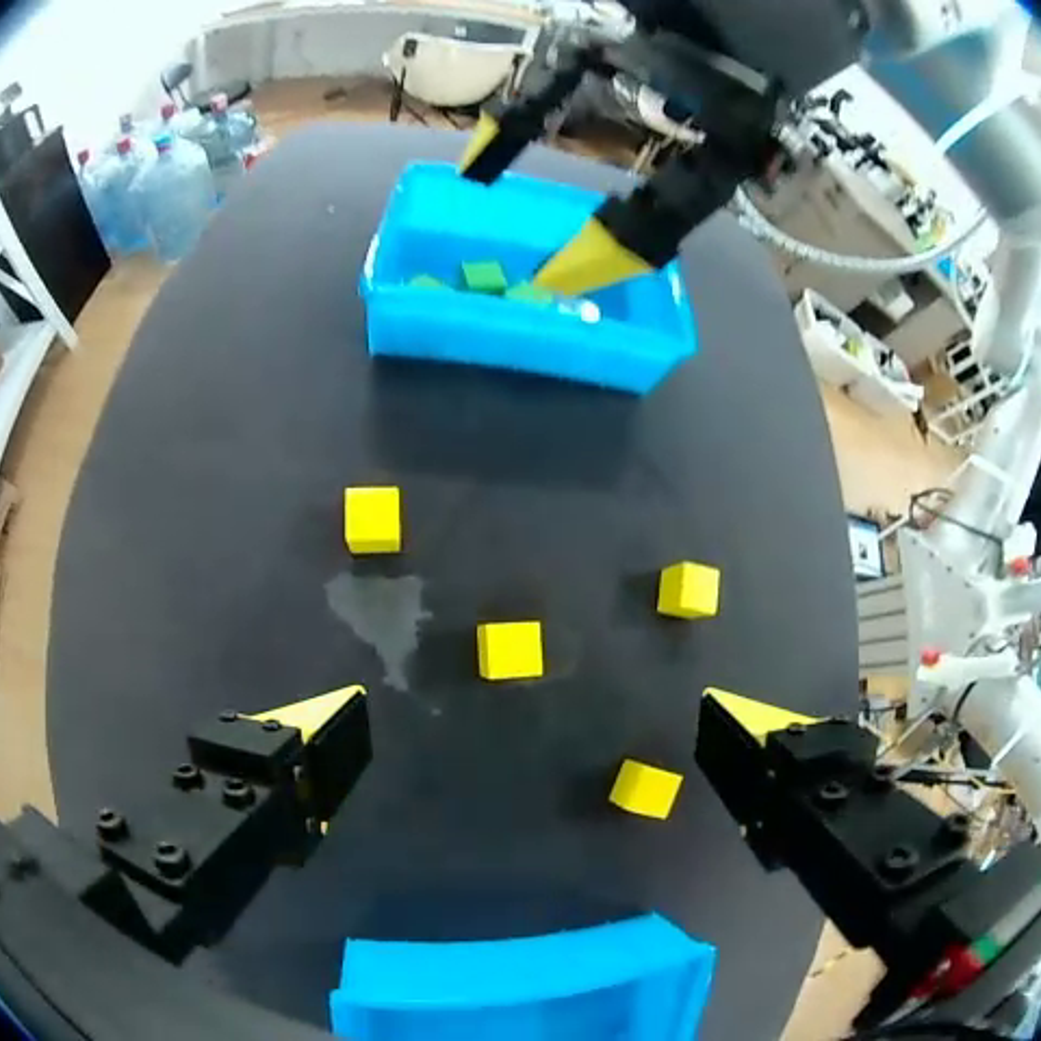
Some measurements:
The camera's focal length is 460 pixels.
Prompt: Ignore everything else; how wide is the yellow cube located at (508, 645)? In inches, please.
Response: Maybe 1.3 in.

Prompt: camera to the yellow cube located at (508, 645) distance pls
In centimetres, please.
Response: Maybe 24.1 cm.

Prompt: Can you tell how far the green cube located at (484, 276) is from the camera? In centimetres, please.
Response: The green cube located at (484, 276) sits about 29.7 cm away.

